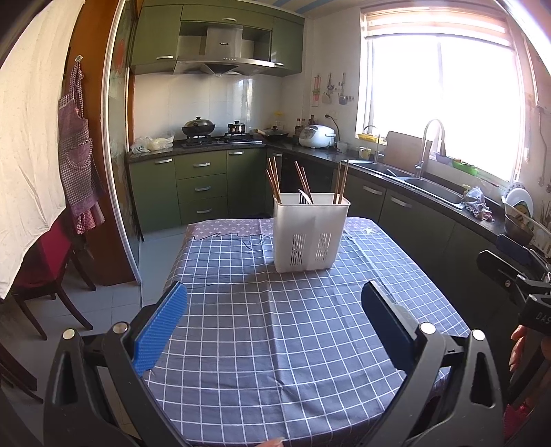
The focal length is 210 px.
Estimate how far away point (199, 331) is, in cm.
29.9
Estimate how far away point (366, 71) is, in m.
1.399
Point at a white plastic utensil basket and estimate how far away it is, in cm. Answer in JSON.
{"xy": [307, 231], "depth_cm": 40.2}
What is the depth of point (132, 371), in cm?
4.3
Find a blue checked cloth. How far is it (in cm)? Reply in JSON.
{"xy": [270, 354], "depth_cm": 27.3}
